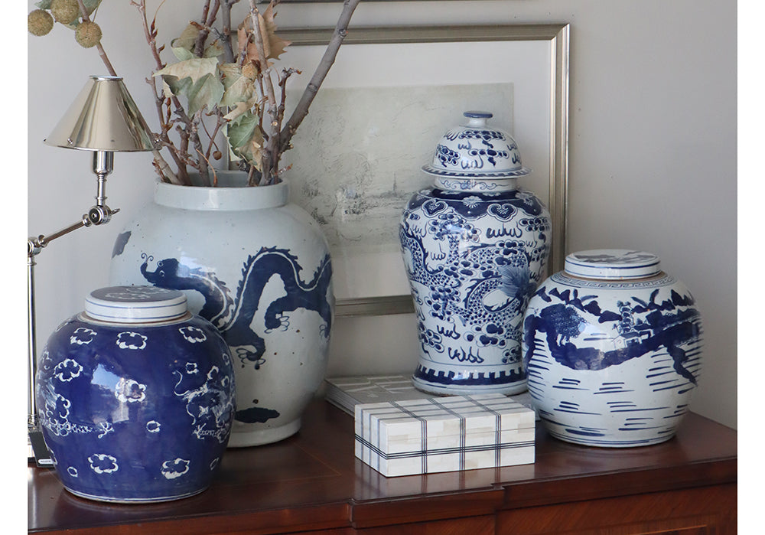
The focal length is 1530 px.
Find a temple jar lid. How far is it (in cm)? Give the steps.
Pixel: (476, 151)
Opposite edges: (435, 151), (519, 152)
Size in pixels = √((519 − 435)² + (152 − 151)²) = 84 px
Actual size ≈ 13.0 cm
Depth = focal length × actual size / size in pixels = 1530 × 13.0 / 84 = 236.8 cm
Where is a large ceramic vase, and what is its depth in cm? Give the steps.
Pixel: (473, 261)
Opposite edges: (469, 392), (480, 112)
Size in pixels = √((480 − 469)² + (392 − 112)²) = 280 px
Actual size ≈ 43.4 cm
Depth = focal length × actual size / size in pixels = 1530 × 43.4 / 280 = 237.2 cm
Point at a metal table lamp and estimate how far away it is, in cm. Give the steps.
Pixel: (100, 137)
Opposite edges: (39, 461), (115, 79)
Size in pixels = √((115 − 39)² + (461 − 79)²) = 389 px
Actual size ≈ 52.8 cm
Depth = focal length × actual size / size in pixels = 1530 × 52.8 / 389 = 207.7 cm
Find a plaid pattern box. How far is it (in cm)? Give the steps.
Pixel: (444, 434)
Opposite edges: (356, 437), (534, 429)
Size in pixels = √((534 − 356)² + (437 − 429)²) = 178 px
Actual size ≈ 25.0 cm
Depth = focal length × actual size / size in pixels = 1530 × 25.0 / 178 = 214.9 cm
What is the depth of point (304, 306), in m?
2.205
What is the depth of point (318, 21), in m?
2.422
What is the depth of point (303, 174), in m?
2.445
